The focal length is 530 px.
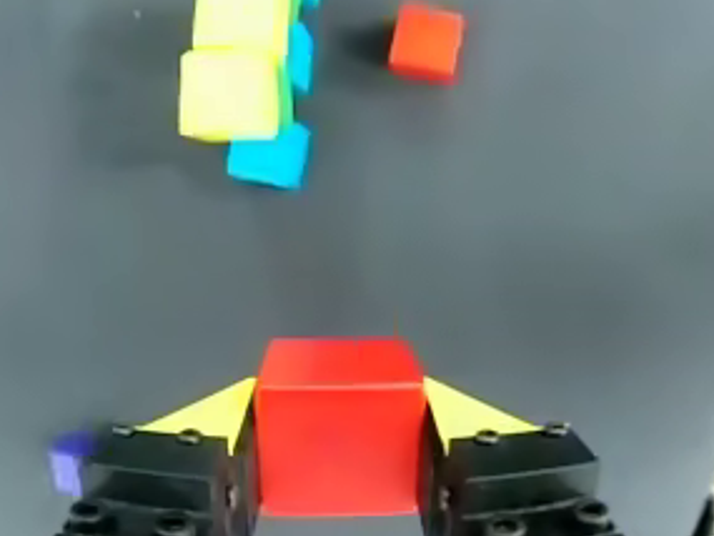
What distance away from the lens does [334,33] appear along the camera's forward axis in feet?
0.838

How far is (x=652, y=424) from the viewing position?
0.278 m

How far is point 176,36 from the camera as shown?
0.851 feet

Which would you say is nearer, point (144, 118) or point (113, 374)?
point (144, 118)

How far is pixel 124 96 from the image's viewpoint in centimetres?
26.6

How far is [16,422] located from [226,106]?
284mm

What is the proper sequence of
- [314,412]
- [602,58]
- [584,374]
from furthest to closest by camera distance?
[584,374], [602,58], [314,412]

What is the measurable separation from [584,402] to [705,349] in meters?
0.085

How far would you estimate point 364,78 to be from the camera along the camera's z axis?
258 mm

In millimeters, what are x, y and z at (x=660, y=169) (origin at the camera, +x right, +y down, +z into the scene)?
(170, -49, 257)

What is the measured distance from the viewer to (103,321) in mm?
286

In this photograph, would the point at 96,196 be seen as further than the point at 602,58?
Yes

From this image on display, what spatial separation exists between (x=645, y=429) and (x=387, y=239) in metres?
0.199

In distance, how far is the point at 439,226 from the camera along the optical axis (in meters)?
0.268

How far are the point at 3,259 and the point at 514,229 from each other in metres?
0.309

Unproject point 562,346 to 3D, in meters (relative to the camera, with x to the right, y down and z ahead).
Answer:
(0.112, 0.046, 0.274)

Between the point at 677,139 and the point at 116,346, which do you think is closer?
the point at 677,139

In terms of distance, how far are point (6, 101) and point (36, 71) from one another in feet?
0.100

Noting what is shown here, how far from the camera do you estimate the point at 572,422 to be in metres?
0.279

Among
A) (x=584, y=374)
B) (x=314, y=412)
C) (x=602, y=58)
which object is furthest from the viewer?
(x=584, y=374)

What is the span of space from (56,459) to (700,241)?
402 mm

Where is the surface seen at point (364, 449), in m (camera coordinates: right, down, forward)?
(0.002, 0.034, 0.093)

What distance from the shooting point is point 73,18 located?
26.0 cm
